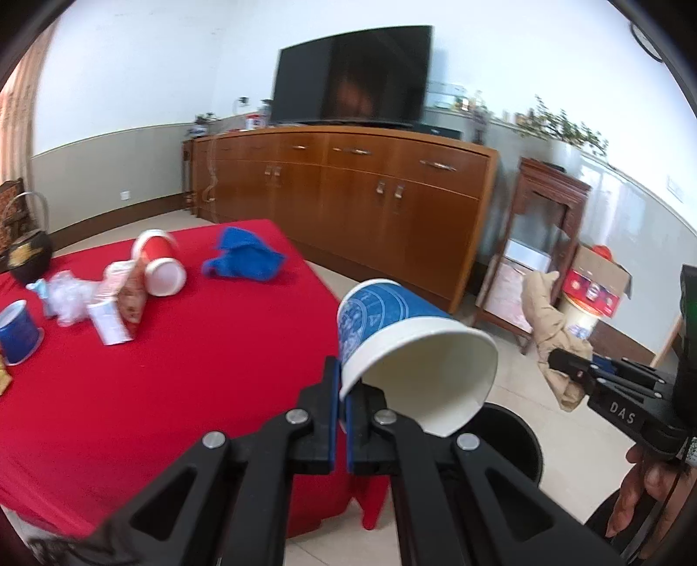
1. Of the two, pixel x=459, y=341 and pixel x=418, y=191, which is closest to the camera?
Pixel x=459, y=341.
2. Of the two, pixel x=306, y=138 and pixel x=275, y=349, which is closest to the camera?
Pixel x=275, y=349.
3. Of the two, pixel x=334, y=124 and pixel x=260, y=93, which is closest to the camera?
Pixel x=334, y=124.
